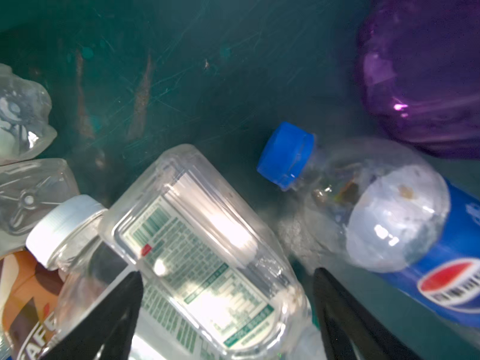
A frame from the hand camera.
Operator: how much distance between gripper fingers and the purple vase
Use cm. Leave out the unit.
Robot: 12.0
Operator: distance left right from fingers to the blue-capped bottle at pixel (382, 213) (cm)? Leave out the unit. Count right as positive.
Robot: +6.8
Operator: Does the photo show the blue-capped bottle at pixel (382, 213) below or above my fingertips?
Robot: above
